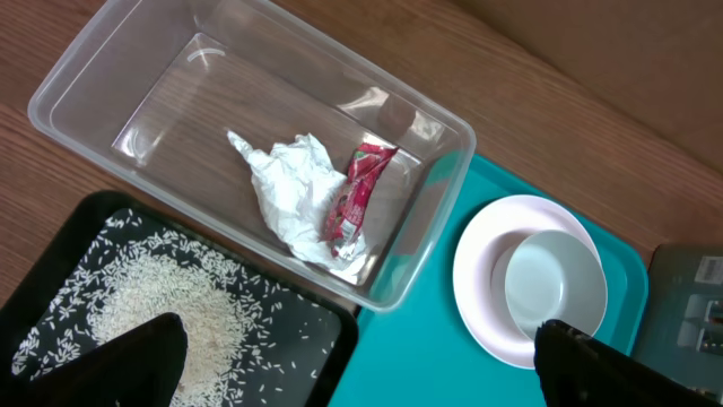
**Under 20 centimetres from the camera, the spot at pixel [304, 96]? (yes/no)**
no

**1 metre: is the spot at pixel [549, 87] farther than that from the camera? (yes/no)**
no

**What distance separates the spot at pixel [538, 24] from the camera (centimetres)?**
43.7 centimetres

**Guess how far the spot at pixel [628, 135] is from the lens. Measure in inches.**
19.4 inches

